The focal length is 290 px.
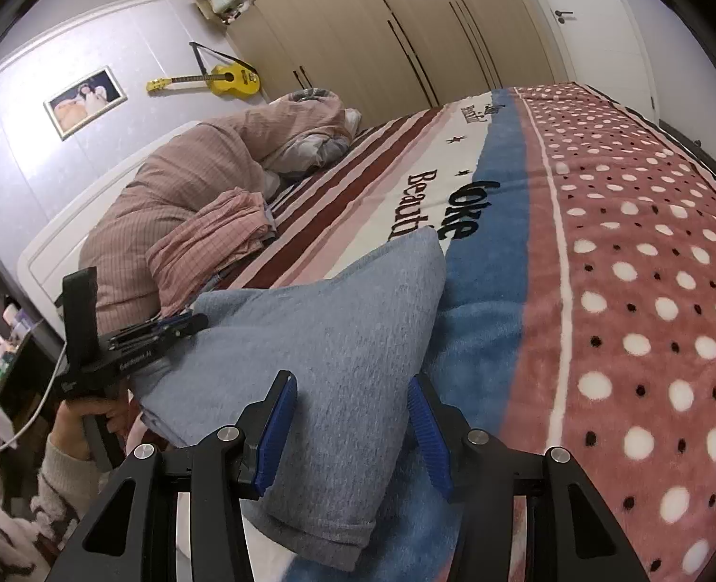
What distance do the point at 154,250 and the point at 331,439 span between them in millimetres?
603

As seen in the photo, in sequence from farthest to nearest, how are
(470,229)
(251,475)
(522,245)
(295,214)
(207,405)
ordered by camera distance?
(295,214)
(470,229)
(522,245)
(207,405)
(251,475)

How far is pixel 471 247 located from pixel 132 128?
2021 millimetres

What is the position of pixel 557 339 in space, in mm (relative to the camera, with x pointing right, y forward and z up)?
(119, 143, -27)

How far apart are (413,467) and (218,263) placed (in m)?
0.488

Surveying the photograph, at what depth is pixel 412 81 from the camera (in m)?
1.554

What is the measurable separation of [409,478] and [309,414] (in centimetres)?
6.8

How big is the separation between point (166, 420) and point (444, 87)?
2097 millimetres

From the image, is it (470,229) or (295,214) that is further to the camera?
(295,214)

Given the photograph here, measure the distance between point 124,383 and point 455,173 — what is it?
0.504 meters

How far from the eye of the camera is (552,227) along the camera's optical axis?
21.4 centimetres

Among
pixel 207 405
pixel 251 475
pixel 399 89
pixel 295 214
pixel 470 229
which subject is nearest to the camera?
pixel 251 475

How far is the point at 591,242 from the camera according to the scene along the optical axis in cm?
17.5

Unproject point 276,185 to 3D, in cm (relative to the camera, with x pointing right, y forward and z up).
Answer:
(-27.2, 91.4, 35.7)

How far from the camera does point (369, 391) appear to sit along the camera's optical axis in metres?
0.119

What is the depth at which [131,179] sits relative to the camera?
3.820ft

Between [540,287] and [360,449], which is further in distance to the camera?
[540,287]

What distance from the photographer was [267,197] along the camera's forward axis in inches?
34.28

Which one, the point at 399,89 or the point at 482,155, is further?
the point at 399,89

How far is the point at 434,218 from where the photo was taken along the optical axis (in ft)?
1.073

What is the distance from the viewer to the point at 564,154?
0.308 metres

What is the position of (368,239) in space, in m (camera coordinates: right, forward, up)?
(0.014, 0.359, 0.064)

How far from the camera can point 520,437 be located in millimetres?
116
